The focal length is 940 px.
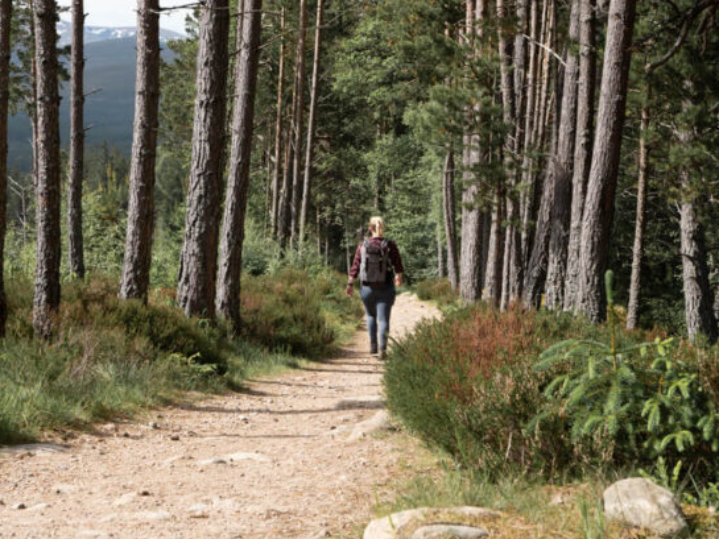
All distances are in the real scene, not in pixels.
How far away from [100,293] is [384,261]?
3865mm

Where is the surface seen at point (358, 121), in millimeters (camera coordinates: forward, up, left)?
(42265, 6612, 43)

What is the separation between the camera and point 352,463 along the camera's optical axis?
276 inches

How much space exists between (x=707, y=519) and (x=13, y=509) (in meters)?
4.18

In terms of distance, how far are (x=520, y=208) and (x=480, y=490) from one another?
47.3 ft

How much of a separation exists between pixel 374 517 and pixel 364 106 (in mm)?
37647

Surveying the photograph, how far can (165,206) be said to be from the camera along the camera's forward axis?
217ft

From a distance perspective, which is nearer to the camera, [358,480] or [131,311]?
[358,480]

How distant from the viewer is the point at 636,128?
19078 mm

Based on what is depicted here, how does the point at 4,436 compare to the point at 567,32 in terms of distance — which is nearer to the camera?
the point at 4,436

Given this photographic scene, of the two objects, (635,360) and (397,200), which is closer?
(635,360)

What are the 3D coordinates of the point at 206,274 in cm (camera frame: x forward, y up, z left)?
(1330, -8, 214)

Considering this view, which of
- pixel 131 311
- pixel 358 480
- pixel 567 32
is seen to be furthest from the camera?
pixel 567 32

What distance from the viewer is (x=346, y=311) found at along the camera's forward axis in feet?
77.1

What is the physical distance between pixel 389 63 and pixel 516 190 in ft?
47.6

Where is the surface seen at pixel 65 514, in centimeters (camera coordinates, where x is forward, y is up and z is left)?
(596, -154, 185)

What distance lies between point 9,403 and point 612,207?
649 cm

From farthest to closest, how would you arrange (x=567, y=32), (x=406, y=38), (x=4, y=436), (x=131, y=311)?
(x=406, y=38) → (x=567, y=32) → (x=131, y=311) → (x=4, y=436)

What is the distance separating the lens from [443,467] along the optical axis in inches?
239

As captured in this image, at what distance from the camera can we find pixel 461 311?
8.32 m

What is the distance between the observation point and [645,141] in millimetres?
17734

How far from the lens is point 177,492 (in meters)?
6.51

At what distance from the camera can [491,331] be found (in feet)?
22.0
